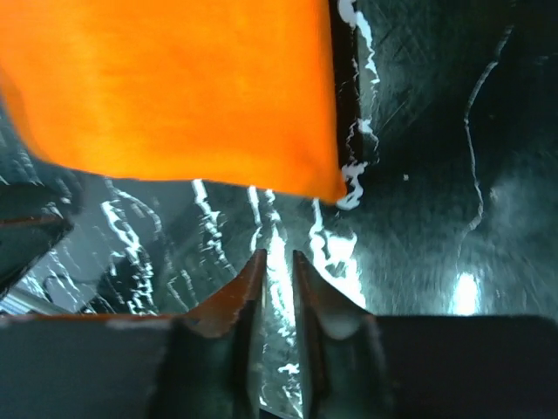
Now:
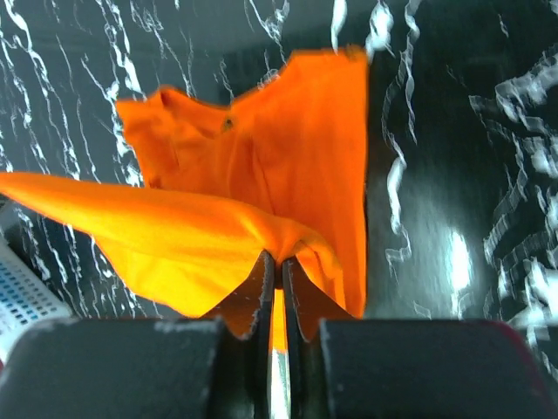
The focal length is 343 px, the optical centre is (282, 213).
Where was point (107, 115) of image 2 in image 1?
out of view
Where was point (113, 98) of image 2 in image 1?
out of view
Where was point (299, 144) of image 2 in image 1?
out of view
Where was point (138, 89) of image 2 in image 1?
out of view
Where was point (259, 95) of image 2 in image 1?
out of view
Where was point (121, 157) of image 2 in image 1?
out of view
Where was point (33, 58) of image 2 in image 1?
out of view
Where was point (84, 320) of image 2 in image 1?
on the gripper
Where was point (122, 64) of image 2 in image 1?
out of view
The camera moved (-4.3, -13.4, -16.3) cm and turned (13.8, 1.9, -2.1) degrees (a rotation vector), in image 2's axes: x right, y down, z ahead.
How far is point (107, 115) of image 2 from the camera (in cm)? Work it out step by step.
Same point in image 1: out of view, so can't triangulate
Estimated depth ≈ 33.4 cm
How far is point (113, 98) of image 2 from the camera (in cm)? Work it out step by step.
Same point in image 1: out of view, so can't triangulate
Estimated depth ≈ 32.3 cm
